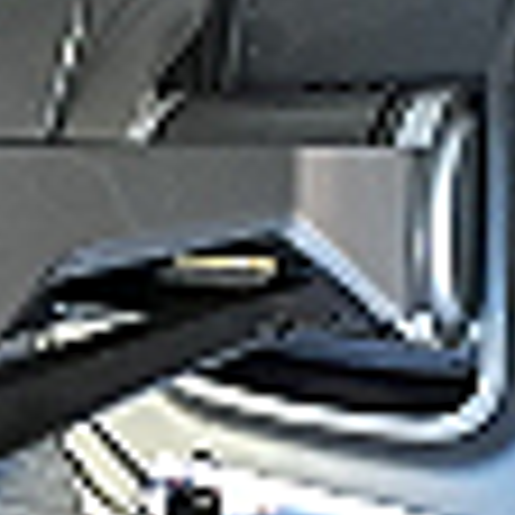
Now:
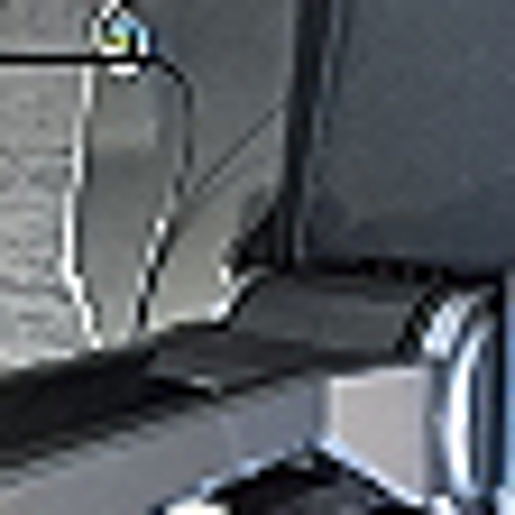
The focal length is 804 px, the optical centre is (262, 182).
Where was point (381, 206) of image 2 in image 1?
[327, 25]
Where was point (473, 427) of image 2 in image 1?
[455, 235]
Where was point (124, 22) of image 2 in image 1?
out of view
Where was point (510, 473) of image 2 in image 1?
[492, 296]
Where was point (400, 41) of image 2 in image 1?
out of view
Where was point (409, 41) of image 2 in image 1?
out of view
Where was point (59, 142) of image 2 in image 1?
out of view
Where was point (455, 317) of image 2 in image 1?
[432, 105]
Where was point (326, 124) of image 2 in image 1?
out of view
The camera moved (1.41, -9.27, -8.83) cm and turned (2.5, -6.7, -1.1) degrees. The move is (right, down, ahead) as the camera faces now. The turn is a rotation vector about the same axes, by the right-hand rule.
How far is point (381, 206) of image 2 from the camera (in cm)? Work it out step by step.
In image 1: (327, 25)
Lens distortion: small
Corrected for the turn = (327, 25) rotated by (-2.5, 6.7, 1.1) degrees = (425, 61)
Parallax in y = 61 - 206 = -145 px
Pixels from centre = 61 - 182 = -121 px
Depth = (focal length * move down - pixels from centre * move ahead) / parallax = (804 * (-9.27) - (-121) * (-8.83)) / (-145) = (-7453.08 - 1068.43) / (-145) = -8521.51 / (-145) = 58.8 cm
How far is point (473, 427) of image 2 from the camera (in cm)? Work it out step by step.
In image 1: (455, 235)
Lens distortion: small
Corrected for the turn = (455, 235) rotated by (-2.5, 6.7, 1.1) degrees = (557, 278)
Parallax in y = 278 - 427 = -149 px
Pixels from centre = 278 - 182 = 96 px
Depth = (focal length * move down - pixels from centre * move ahead) / parallax = (804 * (-9.27) - 96 * (-8.83)) / (-149) = (-7453.08 - (-847.68)) / (-149) = -6605.4 / (-149) = 44.3 cm
